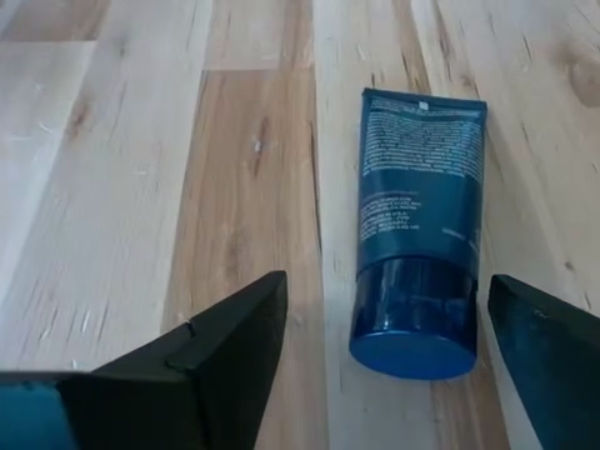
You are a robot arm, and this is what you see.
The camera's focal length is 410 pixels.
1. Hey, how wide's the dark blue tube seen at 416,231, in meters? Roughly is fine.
I'd put it at 0.03 meters.
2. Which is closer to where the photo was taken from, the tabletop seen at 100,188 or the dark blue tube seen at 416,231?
I'd say the dark blue tube.
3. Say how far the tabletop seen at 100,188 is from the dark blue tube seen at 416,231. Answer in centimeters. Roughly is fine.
Looks like 10 centimeters.
